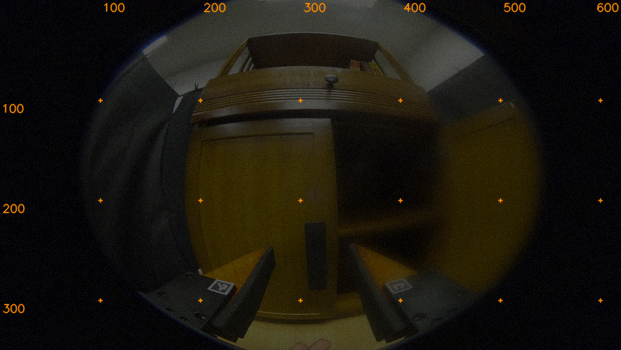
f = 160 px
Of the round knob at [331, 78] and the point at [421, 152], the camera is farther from the point at [421, 152].
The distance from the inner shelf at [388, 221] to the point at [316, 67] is 41.8 cm.
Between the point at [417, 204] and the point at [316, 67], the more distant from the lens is the point at [417, 204].
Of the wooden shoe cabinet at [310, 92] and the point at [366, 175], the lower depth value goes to the wooden shoe cabinet at [310, 92].
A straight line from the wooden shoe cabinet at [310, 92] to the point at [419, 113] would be 25.1 cm long.
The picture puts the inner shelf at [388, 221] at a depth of 27.8 cm.
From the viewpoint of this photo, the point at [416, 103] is 26.8 cm away.
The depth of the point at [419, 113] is 26.2 cm.
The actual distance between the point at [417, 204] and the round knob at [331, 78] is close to 42.0 cm.
